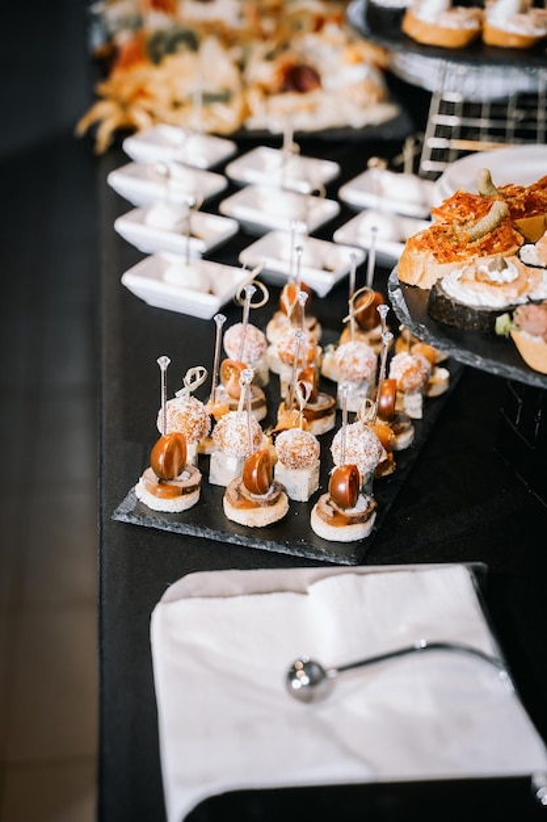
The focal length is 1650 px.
> Is the white ceramic plate at column 173, row 288 more distant from the camera than 2 meters? Return JSON.
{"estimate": false}
> What depth does the camera see the spot at column 527, row 691 at? Use metres. Round it. Return JSON.
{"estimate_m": 1.1}
> Find the distance between the spot at column 213, row 554 and the camera. Use metres. Round it. Return JSON.
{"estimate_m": 1.2}
> Of the spot at column 129, row 318 and the spot at column 299, row 512, which lies nearer to the camera? Return JSON.
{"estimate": "spot at column 299, row 512"}
> Find the real distance, not the image one, between the white ceramic plate at column 173, row 288 and the spot at column 527, row 691. Use metres. Round it. Return JSON.
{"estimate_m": 0.5}
